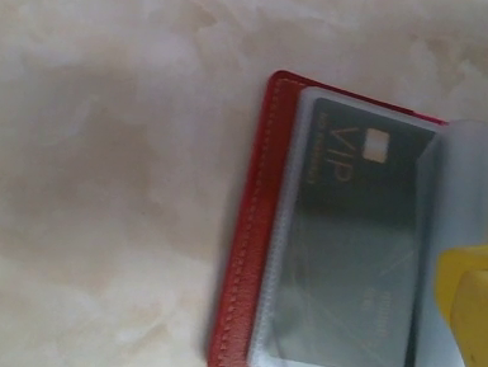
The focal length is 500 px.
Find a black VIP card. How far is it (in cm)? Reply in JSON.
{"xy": [344, 302], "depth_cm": 16.3}
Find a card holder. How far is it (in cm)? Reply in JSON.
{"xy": [360, 188], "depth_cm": 17.1}
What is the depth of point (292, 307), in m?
0.162
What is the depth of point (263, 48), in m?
0.183
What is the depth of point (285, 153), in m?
0.172
